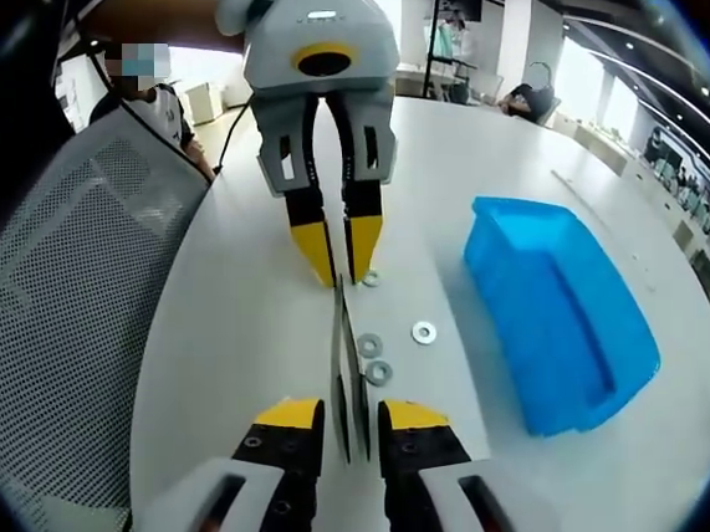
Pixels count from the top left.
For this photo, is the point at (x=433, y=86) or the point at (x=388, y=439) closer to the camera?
the point at (x=388, y=439)
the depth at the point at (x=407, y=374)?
13.9 cm
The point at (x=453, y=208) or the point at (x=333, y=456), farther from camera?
the point at (x=453, y=208)
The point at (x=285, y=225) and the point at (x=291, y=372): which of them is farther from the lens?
the point at (x=285, y=225)
